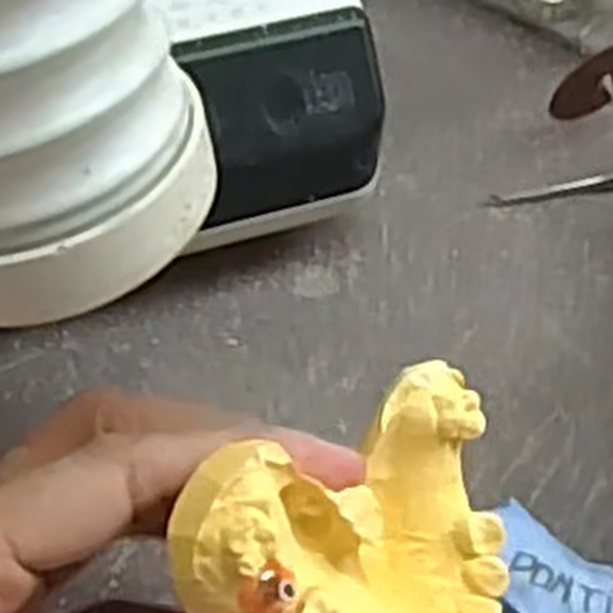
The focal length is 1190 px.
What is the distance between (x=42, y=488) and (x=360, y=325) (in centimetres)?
13.3

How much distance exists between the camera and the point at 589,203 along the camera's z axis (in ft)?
1.13

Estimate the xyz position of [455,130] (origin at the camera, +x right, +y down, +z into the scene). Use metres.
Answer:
(0.044, -0.052, 0.353)

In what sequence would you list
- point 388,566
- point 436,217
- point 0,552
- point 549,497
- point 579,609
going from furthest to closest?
point 436,217, point 549,497, point 579,609, point 388,566, point 0,552

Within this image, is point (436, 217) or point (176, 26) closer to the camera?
point (176, 26)

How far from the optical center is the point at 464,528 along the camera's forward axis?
0.23 meters

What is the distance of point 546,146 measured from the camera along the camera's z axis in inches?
13.89

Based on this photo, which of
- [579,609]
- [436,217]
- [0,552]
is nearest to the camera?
[0,552]

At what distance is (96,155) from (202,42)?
0.10 metres

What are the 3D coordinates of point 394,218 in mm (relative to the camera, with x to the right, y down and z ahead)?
(25, -25, 336)

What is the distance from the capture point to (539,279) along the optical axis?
0.33 m

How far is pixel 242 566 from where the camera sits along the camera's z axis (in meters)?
0.20

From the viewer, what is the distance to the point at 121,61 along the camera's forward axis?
182 millimetres

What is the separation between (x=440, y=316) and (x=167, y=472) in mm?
132

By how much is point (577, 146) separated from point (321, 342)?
0.338 ft

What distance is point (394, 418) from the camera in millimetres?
228

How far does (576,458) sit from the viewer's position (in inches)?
12.11

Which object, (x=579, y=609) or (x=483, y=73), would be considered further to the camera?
(x=483, y=73)

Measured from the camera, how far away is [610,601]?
0.853ft

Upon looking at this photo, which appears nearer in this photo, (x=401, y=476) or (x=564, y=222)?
(x=401, y=476)

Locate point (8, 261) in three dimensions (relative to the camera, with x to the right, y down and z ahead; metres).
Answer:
(-0.046, -0.007, 0.181)

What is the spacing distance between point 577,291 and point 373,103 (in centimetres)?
8.5

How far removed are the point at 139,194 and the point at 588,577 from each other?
141mm
